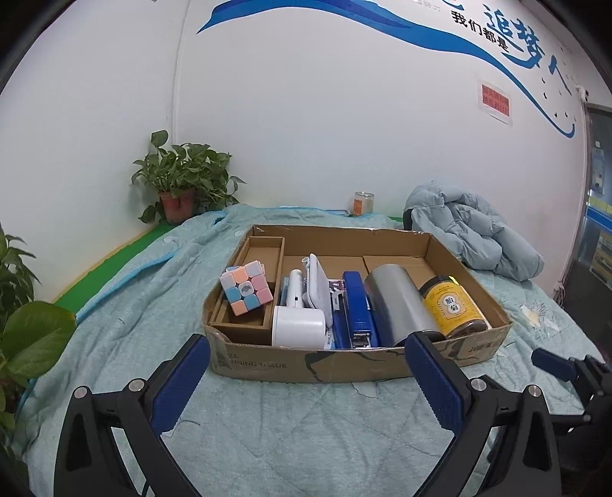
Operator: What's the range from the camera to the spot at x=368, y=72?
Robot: 77.5 centimeters
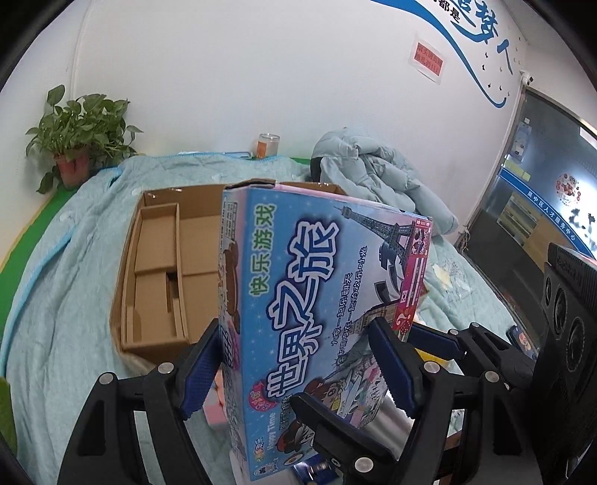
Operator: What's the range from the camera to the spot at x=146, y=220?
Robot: 38.1 centimeters
